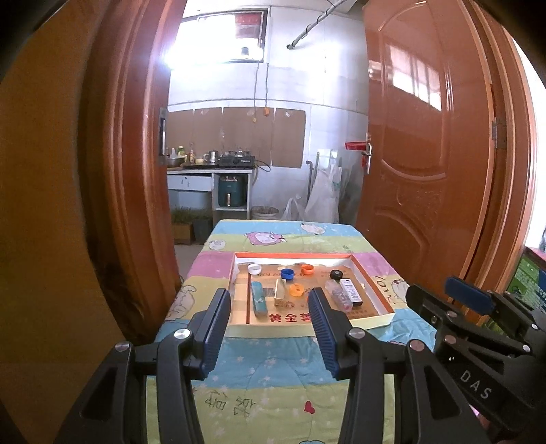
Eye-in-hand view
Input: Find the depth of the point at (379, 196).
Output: 1.00 m
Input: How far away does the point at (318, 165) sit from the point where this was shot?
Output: 2.18 m
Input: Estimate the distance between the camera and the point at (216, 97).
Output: 1.86 m
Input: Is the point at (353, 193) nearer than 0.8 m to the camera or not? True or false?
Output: false
